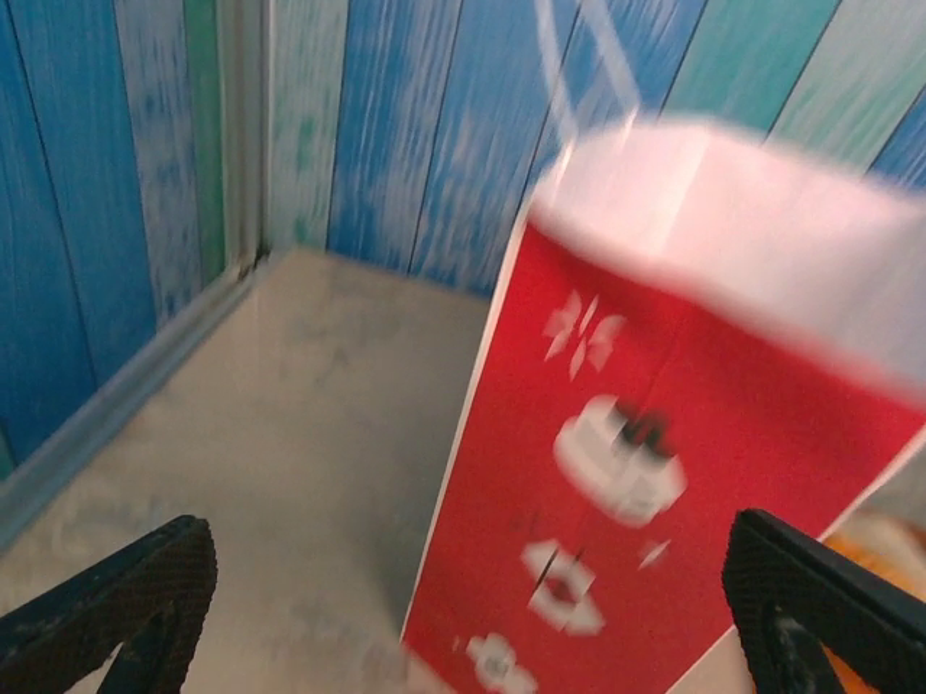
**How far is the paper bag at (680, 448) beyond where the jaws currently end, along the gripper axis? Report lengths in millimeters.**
About 61 millimeters.

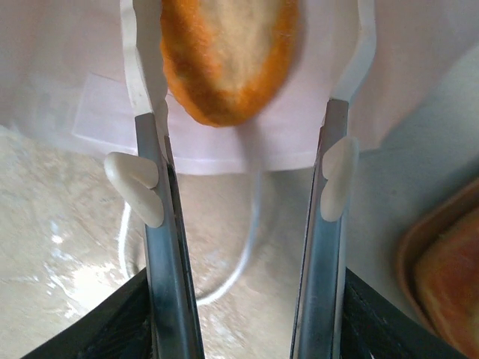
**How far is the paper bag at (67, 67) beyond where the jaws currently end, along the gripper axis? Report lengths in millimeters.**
About 149 millimeters.

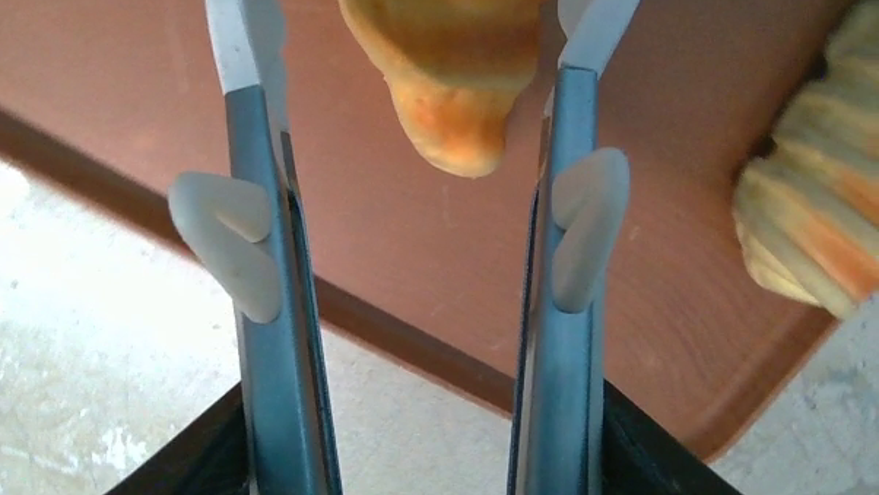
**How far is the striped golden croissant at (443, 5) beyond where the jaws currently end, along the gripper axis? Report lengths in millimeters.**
About 73 millimeters.

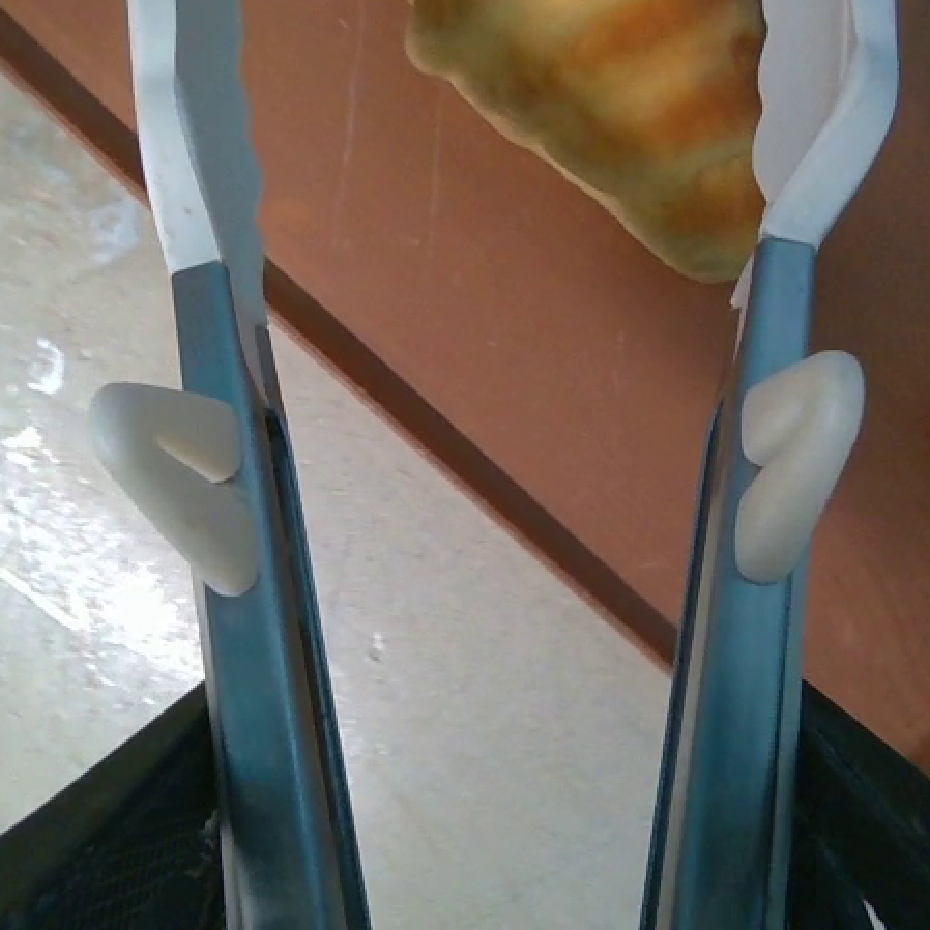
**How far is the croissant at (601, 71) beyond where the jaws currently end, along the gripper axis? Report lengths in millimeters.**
About 130 millimeters.

